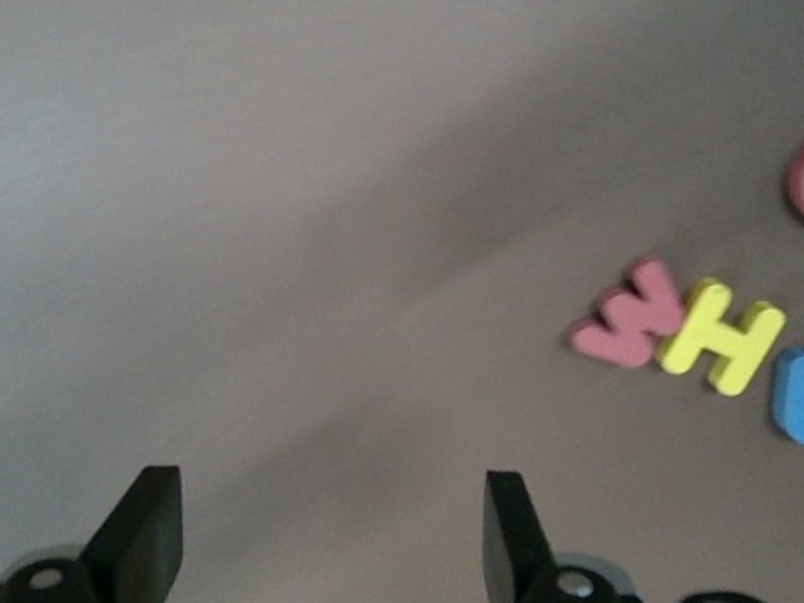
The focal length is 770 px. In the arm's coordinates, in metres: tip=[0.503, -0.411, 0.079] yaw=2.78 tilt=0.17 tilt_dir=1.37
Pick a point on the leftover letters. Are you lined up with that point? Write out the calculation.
Leftover letters: at (721, 332)
Going straight down, the gripper lands at: (339, 363)
Offset right in the image ≈ 0.121 m
Offset up in the image ≈ 0.009 m
Image right, in the arm's axes = (cos(yaw), sin(yaw)) = (cos(2.78), sin(2.78)) = (-0.935, 0.354)
Image up, in the arm's axes = (-sin(yaw), cos(yaw)) = (-0.354, -0.935)
Move = offset right × image right + offset up × image up = 0.121 × (-0.935, 0.354) + 0.009 × (-0.354, -0.935) = (-0.116, 0.034) m
Target = tip + move = (0.503, -0.411) + (-0.116, 0.034) = (0.387, -0.377) m
Distance to move = √((-0.116)² + 0.034²) = 0.121 m
Lined up (within 0.02 m)? 0.121 ≥ 0.02, so no
